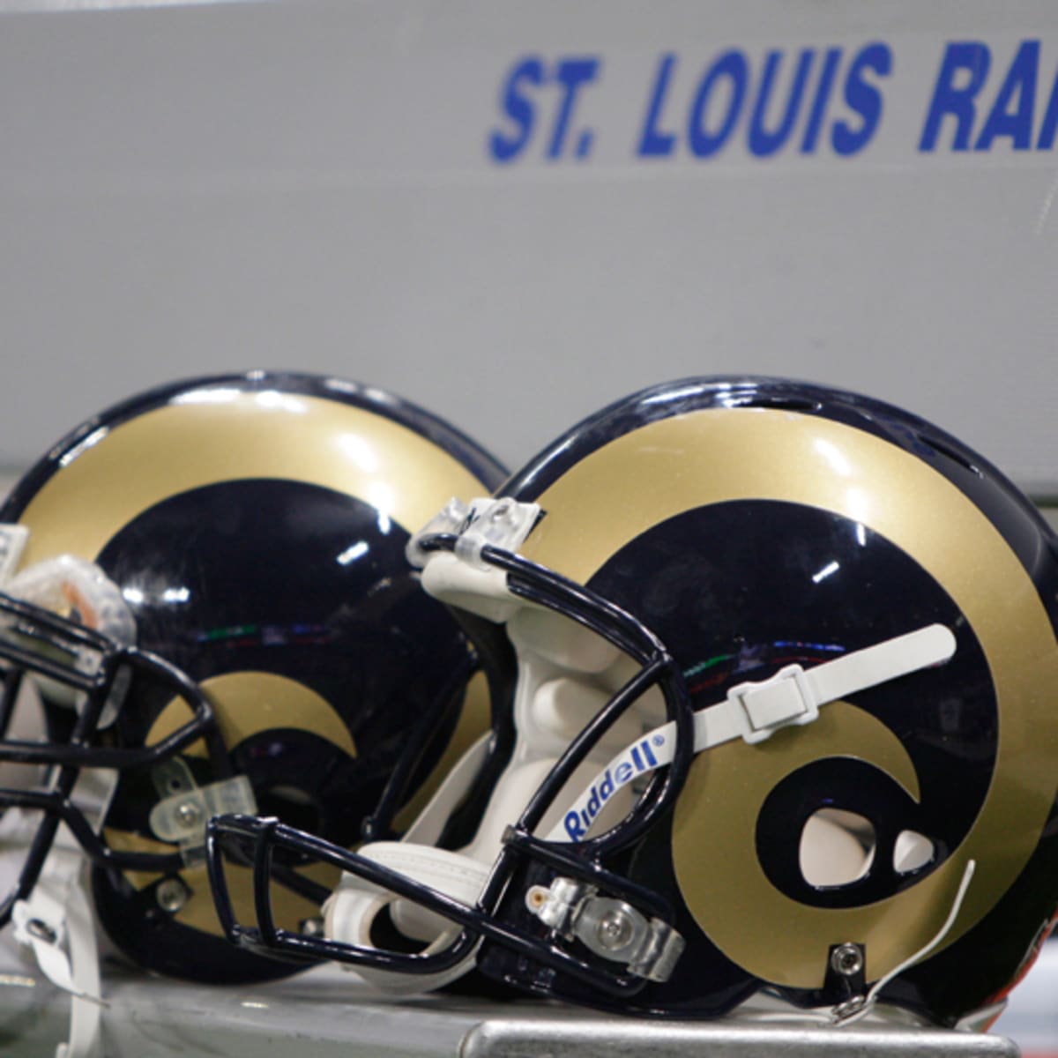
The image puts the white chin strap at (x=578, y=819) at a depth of 90.2 centimeters.
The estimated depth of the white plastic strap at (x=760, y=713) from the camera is 87.9 centimeters.
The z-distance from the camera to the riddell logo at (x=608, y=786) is 90.0 centimeters.
